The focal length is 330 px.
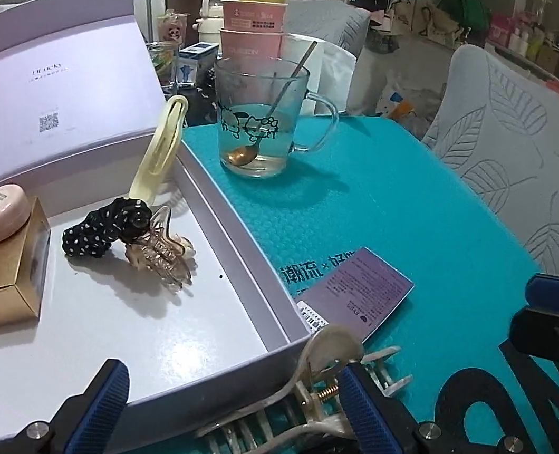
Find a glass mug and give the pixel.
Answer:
(263, 126)

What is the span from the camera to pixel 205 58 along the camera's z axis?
54.3cm

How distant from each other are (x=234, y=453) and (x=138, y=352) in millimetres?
83

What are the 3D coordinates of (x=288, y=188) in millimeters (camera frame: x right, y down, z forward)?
(9, -38, 315)

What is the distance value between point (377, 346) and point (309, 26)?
71.5 cm

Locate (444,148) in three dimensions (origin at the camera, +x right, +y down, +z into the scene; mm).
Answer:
(280, -139, 486)

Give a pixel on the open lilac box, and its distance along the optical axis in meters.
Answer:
(106, 342), 0.167 meters

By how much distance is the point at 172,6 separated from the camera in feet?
2.61

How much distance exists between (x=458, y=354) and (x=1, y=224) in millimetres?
335

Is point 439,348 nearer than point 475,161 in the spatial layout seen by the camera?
Yes

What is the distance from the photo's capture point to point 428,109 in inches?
74.78

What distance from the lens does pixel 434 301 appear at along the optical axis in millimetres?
230

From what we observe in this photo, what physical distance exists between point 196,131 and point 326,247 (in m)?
0.22

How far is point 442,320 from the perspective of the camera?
21.8cm

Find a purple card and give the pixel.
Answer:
(358, 289)

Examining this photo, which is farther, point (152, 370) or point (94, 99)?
point (94, 99)

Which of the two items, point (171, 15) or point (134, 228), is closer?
point (134, 228)

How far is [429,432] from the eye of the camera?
0.221 ft

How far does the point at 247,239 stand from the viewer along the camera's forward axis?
17.8 centimetres

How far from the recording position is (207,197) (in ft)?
0.74

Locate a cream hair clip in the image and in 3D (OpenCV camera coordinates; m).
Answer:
(160,152), at (-0.092, -0.062, 0.242)

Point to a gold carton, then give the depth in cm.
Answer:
(7, 273), 14.7 cm

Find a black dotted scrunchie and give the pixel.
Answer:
[106,229]
